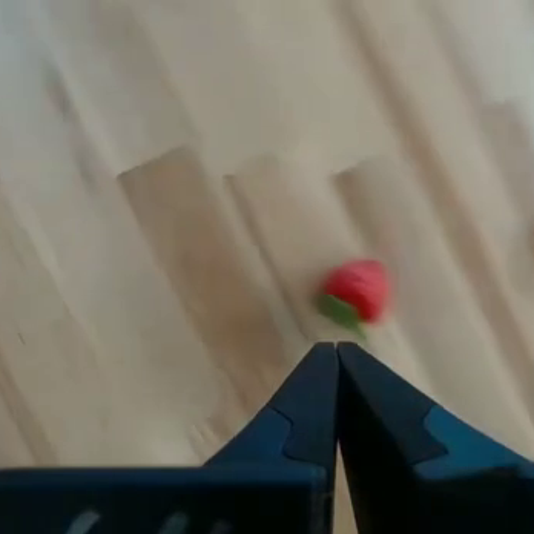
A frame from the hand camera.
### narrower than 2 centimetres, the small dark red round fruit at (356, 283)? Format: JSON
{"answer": false}

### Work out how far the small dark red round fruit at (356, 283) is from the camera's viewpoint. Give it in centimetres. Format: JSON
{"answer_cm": 23.7}

